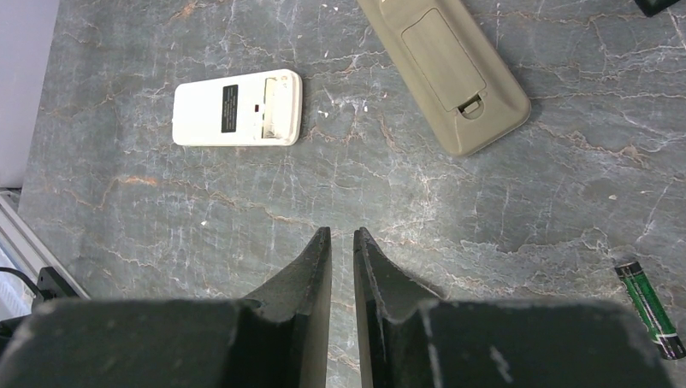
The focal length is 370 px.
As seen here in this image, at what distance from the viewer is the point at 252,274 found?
295 mm

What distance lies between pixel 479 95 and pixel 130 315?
187mm

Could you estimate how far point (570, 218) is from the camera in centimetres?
18.5

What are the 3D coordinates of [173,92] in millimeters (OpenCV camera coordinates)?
(-161, -96, 351)

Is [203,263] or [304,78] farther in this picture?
[203,263]

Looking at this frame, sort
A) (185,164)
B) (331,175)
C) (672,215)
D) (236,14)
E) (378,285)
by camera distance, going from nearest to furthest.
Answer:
(378,285), (672,215), (331,175), (236,14), (185,164)

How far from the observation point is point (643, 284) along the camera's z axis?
16.3 cm

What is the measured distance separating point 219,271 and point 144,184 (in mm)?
135

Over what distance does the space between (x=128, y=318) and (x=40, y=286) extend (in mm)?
563

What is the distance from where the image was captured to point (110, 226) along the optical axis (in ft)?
1.32

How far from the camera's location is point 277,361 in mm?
52

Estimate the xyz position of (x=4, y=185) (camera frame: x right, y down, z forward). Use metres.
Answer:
(-0.529, -0.014, 0.579)

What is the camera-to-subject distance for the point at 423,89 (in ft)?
0.68

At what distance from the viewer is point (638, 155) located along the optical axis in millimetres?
172

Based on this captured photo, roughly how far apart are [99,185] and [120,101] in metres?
0.10

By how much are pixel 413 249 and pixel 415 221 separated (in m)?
0.02

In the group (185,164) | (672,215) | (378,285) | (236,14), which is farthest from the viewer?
(185,164)

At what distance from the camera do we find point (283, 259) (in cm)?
27.9

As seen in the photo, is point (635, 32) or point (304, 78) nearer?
point (635, 32)

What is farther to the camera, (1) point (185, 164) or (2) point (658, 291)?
(1) point (185, 164)

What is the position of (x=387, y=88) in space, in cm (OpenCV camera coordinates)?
(2.9, -6.8, 23.8)

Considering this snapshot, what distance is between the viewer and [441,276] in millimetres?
218

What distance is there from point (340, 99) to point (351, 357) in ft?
0.58
